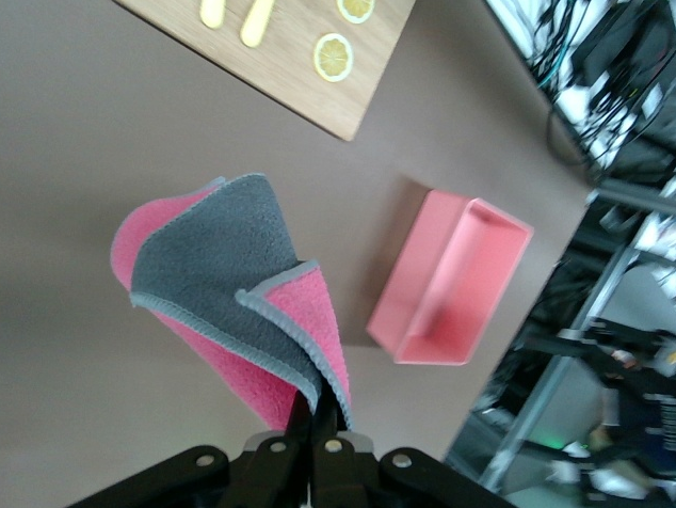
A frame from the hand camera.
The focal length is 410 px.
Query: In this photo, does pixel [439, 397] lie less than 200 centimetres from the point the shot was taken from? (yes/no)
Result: yes
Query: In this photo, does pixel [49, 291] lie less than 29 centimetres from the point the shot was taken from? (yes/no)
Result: no
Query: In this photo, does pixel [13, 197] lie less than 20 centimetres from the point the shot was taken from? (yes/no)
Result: no
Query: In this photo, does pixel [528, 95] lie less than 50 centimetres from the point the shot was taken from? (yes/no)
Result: no
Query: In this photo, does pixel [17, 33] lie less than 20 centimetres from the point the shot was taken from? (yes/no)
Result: no
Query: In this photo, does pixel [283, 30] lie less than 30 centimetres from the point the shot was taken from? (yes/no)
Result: no
